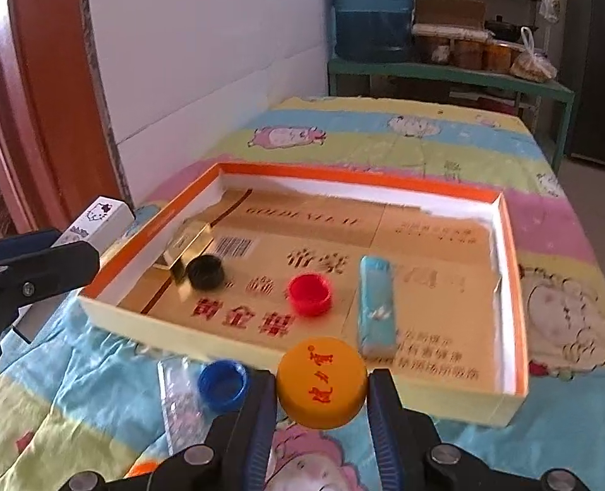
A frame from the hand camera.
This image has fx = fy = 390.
Measured from the camera, the point at (x=532, y=474) is 6 in away.
From the lens, the point at (x=45, y=340) is about 10 in away.
In this image, the point at (x=19, y=219) is behind the point at (x=206, y=486) by roughly 12 in.
The segment joining the point at (x=45, y=340) and the point at (x=532, y=474) has a length of 14 in.
The distance separating the point at (x=287, y=79) and the point at (x=19, y=219) is roughly 27 in.
